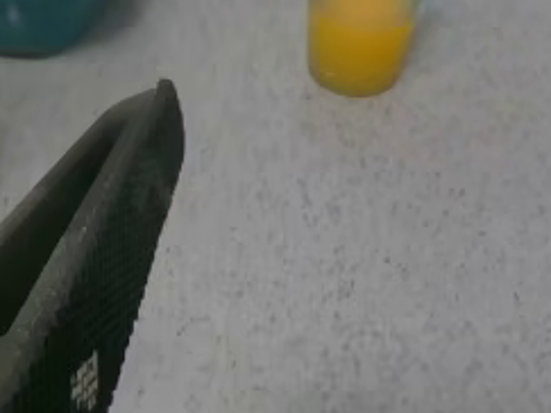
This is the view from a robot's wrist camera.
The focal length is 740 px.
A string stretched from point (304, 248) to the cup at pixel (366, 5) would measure 0.164 m.
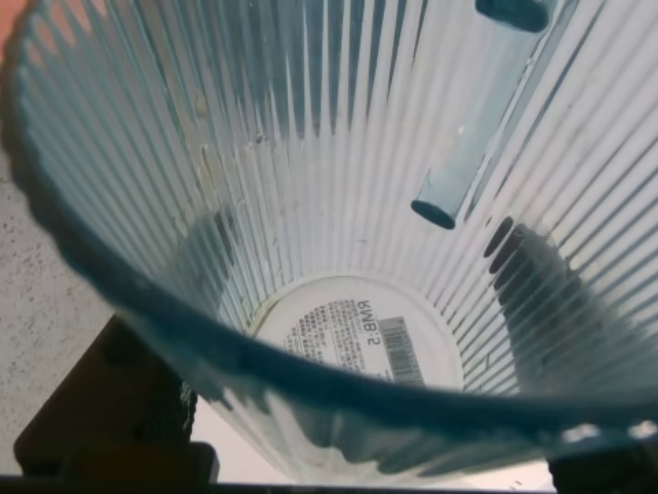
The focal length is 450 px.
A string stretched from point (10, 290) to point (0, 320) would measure 0.019 m.
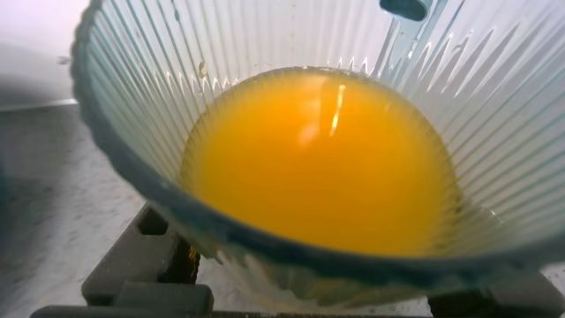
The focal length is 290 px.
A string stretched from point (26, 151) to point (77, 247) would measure 0.098 m.
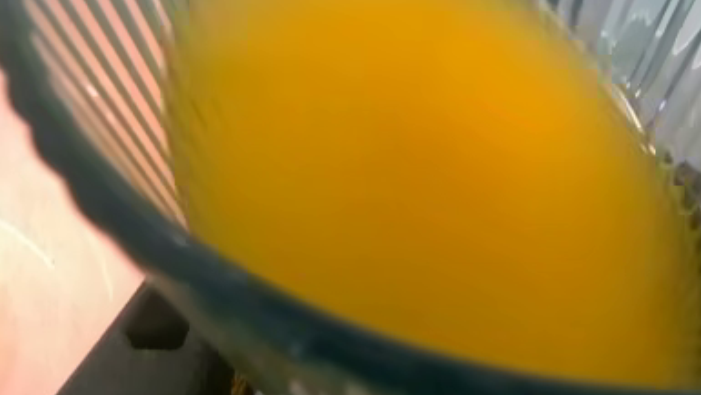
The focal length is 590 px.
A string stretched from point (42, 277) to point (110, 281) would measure 0.019 m.
